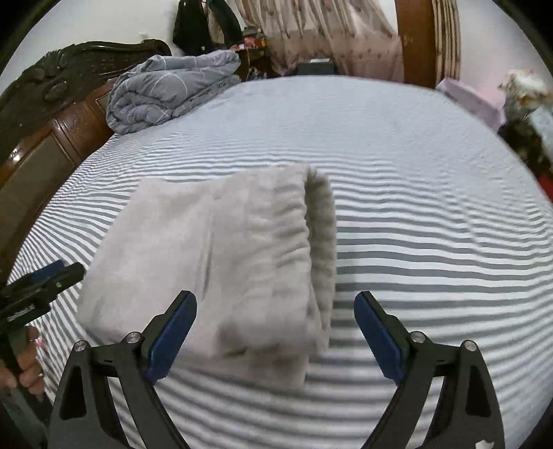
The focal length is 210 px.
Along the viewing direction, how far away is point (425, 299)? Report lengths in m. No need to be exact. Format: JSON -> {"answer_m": 0.16}
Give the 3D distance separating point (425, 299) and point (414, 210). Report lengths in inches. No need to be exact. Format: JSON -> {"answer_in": 5}
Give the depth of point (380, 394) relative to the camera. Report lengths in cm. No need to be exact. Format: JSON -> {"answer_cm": 12}
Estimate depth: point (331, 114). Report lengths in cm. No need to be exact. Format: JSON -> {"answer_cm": 46}
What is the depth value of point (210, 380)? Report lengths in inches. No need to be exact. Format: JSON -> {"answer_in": 6}
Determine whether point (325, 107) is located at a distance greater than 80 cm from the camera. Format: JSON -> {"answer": false}
